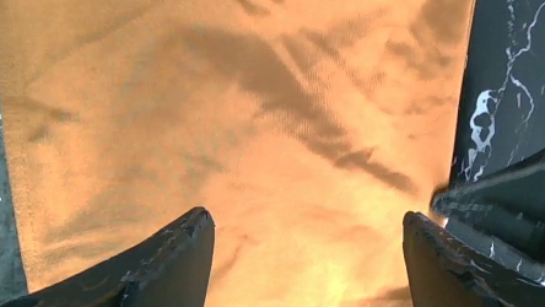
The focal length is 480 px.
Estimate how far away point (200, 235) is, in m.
0.130
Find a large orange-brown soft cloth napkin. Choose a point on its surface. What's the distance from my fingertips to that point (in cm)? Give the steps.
Where the fingertips would meet: at (311, 220), depth: about 14.9 cm
Large orange-brown soft cloth napkin: at (246, 62), depth: about 24.4 cm
Ahead = object depth - fingertip depth = 24.4 - 14.9 = 9.5 cm
Right of the fingertips: about -3.4 cm
Down from the fingertips: about -6.8 cm
Straight-line distance = sqrt(ahead^2 + right^2 + down^2) = sqrt(9.5^2 + (-3.4)^2 + (-6.8)^2) = 12.2 cm
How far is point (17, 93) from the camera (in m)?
0.203
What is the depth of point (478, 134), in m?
0.335
